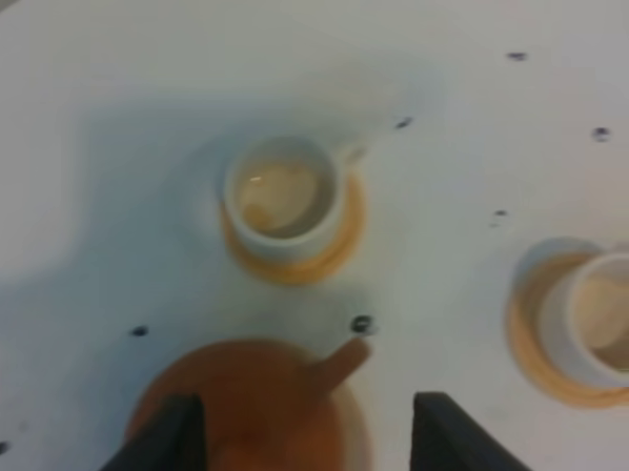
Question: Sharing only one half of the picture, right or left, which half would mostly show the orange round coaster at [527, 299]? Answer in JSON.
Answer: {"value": "right"}

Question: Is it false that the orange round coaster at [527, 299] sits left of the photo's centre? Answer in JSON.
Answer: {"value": "yes"}

